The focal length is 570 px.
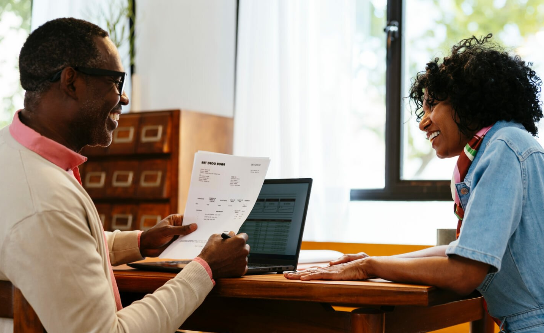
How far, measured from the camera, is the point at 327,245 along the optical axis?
118 inches

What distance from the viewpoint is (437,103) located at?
1.54 m

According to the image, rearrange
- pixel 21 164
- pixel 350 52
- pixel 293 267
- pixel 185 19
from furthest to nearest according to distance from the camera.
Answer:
pixel 185 19 → pixel 350 52 → pixel 293 267 → pixel 21 164

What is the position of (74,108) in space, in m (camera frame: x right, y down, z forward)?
(-0.45, -0.13, 1.31)

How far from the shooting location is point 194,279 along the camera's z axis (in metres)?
1.28

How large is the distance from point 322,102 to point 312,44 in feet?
1.13

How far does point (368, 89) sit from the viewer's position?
3358 mm

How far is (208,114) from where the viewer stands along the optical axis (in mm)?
3455

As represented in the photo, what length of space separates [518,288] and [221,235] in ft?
2.29

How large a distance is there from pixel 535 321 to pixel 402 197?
194 centimetres

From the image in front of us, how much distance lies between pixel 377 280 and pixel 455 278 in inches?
7.2

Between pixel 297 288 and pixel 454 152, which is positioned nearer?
pixel 297 288

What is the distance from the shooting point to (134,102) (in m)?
4.05

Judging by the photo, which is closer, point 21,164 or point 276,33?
point 21,164

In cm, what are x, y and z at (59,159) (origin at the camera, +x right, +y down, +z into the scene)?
(-46, -1, 125)

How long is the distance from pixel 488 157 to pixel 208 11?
115 inches

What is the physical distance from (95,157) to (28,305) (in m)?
2.64

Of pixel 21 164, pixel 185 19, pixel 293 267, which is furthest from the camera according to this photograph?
pixel 185 19

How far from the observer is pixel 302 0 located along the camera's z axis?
10.7ft

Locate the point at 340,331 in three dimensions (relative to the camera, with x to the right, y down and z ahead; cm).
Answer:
(15, 35, 122)

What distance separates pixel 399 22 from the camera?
3.32 m

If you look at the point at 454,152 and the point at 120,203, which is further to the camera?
the point at 120,203

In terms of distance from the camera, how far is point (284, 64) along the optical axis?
3.28 m
